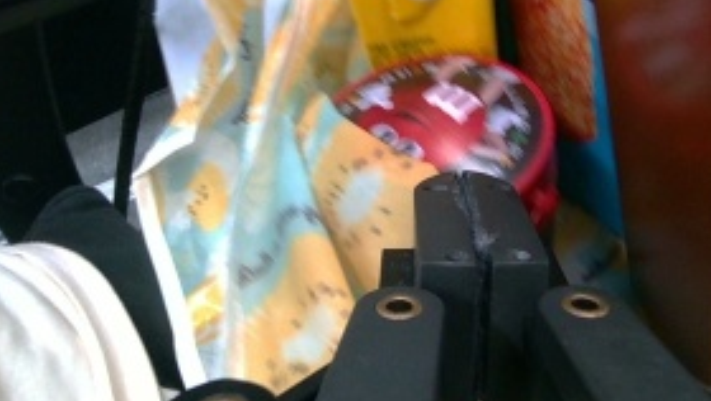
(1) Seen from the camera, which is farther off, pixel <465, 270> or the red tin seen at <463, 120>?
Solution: The red tin seen at <463, 120>
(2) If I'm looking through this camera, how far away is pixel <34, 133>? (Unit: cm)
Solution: 42.2 cm
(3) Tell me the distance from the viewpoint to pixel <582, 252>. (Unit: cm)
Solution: 18.3 cm
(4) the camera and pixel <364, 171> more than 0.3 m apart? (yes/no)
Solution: No
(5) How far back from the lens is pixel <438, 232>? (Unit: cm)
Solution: 8.6 cm
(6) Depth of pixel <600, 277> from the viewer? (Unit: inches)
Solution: 6.9 in
